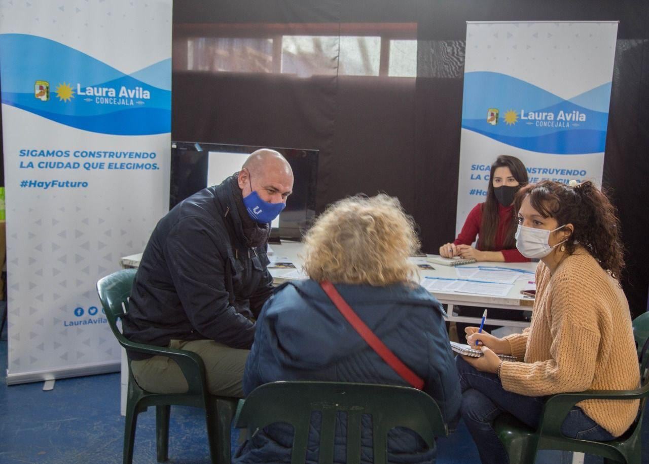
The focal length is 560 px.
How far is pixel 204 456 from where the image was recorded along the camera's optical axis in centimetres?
258

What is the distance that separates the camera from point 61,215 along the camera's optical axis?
3312 millimetres

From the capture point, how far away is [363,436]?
1326mm

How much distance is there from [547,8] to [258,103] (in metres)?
2.28

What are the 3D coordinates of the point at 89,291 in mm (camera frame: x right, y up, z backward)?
(-1441, -365, -3441)

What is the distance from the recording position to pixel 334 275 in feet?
4.51

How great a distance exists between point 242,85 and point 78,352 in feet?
7.47

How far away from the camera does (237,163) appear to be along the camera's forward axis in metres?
3.48

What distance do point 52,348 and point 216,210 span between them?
1888 millimetres

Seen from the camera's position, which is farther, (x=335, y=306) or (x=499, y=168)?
(x=499, y=168)

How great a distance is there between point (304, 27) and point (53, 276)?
98.7 inches

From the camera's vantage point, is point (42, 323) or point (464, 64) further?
point (464, 64)

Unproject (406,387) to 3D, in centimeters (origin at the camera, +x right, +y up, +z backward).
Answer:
(19, -35, -128)

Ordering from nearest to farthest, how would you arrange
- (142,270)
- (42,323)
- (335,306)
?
(335,306) < (142,270) < (42,323)

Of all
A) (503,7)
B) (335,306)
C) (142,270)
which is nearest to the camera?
(335,306)

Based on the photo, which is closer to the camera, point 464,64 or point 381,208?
point 381,208

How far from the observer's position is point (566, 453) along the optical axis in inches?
91.0

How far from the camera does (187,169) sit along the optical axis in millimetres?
3453

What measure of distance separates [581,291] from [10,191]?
3.00 metres

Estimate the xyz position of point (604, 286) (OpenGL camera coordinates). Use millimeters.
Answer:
(834, -163, -1675)

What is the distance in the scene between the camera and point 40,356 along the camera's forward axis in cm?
332

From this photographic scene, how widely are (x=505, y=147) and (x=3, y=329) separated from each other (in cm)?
396

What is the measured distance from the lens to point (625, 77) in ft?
13.5
